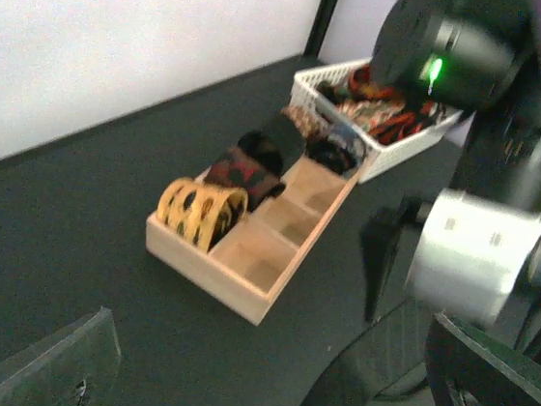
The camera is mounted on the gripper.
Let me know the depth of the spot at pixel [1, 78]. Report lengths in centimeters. I'd say 43.5 cm.
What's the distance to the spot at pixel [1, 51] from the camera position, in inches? About 16.5 in from the camera.
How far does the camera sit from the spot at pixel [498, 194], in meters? Maybe 0.203 m.
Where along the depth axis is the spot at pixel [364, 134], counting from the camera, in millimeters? Estimated at 575 mm.
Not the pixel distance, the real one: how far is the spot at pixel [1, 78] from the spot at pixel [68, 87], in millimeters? I get 83 mm.
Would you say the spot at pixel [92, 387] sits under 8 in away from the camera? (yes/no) yes
